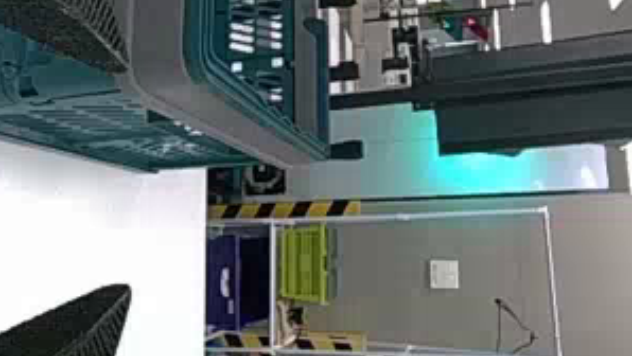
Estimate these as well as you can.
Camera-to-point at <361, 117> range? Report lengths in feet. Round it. 8
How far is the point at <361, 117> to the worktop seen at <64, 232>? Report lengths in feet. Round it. 6
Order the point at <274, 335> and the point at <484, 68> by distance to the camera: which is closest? point at <484, 68>
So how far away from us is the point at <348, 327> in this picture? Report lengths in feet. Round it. 7
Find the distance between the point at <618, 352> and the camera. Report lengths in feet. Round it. 6
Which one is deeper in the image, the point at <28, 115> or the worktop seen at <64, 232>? worktop seen at <64, 232>
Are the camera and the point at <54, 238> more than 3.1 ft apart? No.
